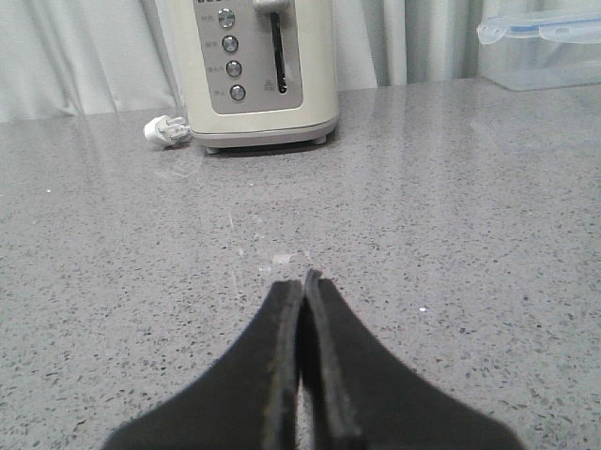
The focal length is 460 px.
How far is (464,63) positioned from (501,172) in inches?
14.99

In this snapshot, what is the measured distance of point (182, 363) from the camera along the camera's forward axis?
0.208 m

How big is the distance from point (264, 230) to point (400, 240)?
9.1 cm

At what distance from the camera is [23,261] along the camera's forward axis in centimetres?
30.5

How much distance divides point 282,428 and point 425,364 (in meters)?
0.143

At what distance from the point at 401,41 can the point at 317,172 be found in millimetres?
345

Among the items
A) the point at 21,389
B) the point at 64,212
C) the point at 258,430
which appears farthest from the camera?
the point at 64,212

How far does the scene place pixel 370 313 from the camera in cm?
22.5

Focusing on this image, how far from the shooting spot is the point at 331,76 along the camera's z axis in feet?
1.400

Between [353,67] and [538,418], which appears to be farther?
[353,67]

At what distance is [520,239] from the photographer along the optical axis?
27.2 centimetres

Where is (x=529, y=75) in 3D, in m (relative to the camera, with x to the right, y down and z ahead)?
(0.271, -0.153, 0.551)

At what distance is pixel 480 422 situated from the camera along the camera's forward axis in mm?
62

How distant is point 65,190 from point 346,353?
1.307ft

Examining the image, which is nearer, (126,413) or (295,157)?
(126,413)

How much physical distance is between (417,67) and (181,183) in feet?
1.431

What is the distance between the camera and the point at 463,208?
31.1 cm

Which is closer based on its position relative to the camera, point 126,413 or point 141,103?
point 126,413

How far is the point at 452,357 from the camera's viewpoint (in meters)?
0.195

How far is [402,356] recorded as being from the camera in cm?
19.9

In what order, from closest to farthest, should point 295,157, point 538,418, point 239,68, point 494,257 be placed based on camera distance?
point 538,418, point 494,257, point 239,68, point 295,157

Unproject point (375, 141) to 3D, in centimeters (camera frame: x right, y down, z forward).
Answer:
(7.3, -6.2, 45.4)

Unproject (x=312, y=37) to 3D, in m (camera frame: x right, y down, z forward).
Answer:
(0.009, -0.144, 0.397)
